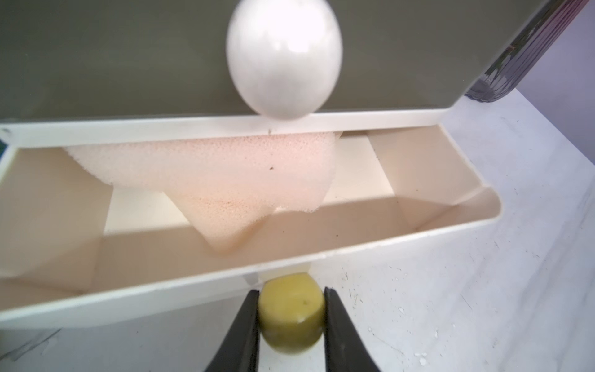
How far does the white ball knob at x=283, y=57 lie from the point of view of this shot? Tell me briefly. -> That's 1.7 inches.
From this vantage point, how far off is the pale pink sponge at x=225, y=180? Tell me briefly. -> The camera is 3.8 inches from the pale pink sponge at x=225, y=180.
What's the depth to point x=481, y=247? Tell me briefly. -> Close to 9.3 inches.
When you look at this photo, can you tell me which of the two, point x=495, y=102 or point x=270, y=145, is positioned farther away from the camera that took it? Tell me briefly. -> Point x=495, y=102 is the farther one.
At what distance from the camera does point x=128, y=127 appear? Tell me briefly. -> 2.9 inches or so.
